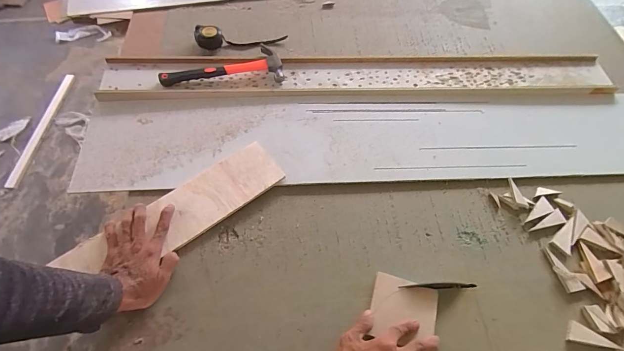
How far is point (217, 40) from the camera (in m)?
0.829
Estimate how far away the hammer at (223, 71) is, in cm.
79.1
